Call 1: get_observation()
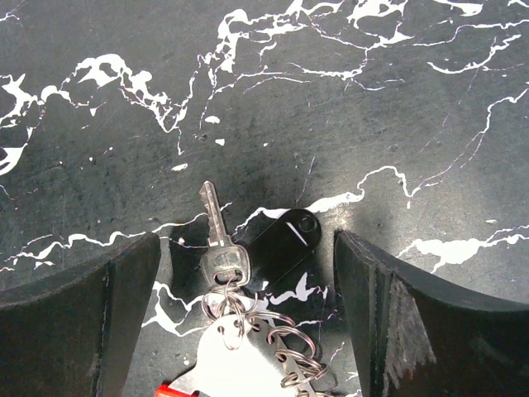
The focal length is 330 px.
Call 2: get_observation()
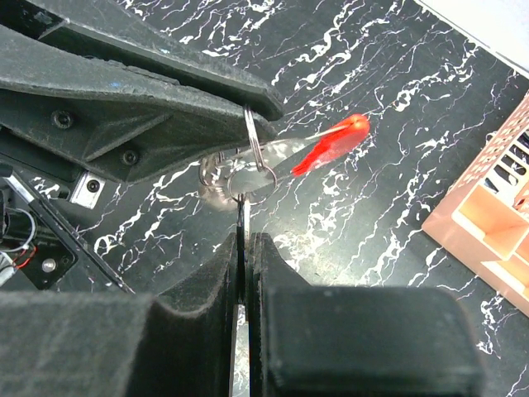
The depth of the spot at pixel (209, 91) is 10.9 centimeters.
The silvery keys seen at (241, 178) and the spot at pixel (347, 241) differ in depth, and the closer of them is the silvery keys seen at (241, 178).
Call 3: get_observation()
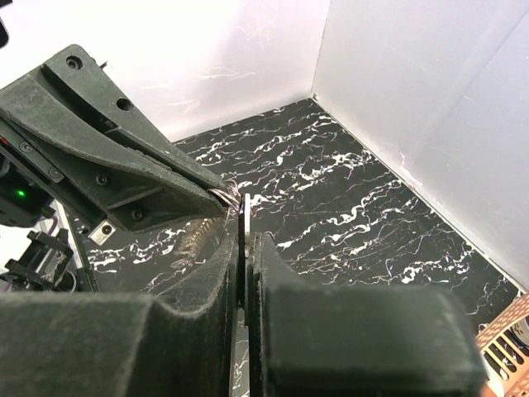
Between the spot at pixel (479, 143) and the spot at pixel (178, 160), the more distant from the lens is the spot at pixel (479, 143).
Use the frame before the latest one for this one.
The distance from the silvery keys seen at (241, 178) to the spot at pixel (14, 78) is 8.5 centimeters.
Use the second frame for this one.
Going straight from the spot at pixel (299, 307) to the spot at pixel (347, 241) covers 47.3 centimeters.
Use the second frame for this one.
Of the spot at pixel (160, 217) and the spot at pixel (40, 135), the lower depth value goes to the spot at pixel (40, 135).
